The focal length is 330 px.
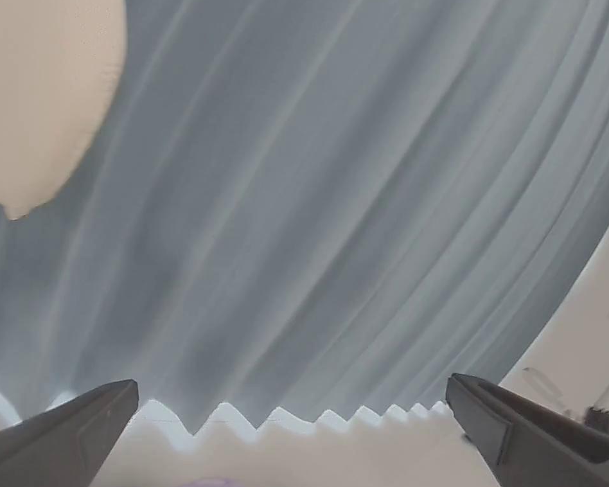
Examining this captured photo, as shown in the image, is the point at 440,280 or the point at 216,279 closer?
the point at 216,279

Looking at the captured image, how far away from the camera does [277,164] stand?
0.530m

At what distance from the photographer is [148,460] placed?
0.630 metres

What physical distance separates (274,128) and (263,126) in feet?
0.054

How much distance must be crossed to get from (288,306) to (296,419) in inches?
24.61

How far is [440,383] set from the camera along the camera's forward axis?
4.622 ft

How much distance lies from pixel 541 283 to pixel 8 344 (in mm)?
1919

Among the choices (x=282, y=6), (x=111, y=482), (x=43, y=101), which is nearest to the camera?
(x=43, y=101)

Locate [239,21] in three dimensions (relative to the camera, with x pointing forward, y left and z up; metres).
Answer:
(0.397, 0.088, 0.307)

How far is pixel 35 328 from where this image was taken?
0.415 m

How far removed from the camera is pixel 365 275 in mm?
746

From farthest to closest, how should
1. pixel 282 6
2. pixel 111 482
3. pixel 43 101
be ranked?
pixel 111 482 > pixel 282 6 > pixel 43 101

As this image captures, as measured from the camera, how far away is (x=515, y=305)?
1.308 m

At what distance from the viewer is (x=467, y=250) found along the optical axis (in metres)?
0.886

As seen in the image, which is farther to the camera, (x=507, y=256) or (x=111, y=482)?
(x=507, y=256)

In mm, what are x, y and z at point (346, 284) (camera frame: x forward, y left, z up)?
(760, -96, -95)

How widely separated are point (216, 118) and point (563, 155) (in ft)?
3.556

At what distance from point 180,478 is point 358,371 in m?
0.553

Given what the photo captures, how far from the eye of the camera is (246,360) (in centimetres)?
66.2

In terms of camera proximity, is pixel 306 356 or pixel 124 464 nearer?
pixel 124 464

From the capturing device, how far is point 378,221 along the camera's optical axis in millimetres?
723

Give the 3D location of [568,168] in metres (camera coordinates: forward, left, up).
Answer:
(0.968, -0.923, 0.244)

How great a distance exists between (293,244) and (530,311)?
1.557 m
